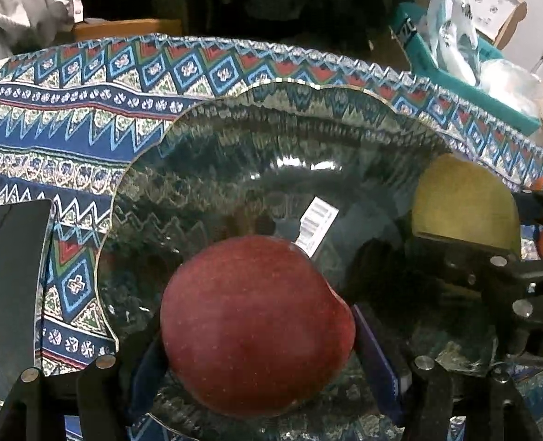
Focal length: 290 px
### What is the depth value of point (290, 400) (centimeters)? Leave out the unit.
7.3

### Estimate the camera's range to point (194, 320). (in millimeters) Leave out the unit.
74

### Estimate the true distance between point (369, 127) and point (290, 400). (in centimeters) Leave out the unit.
18.0

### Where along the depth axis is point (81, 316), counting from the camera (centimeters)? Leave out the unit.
15.0

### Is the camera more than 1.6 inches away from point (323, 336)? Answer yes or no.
Yes

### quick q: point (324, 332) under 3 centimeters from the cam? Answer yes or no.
No

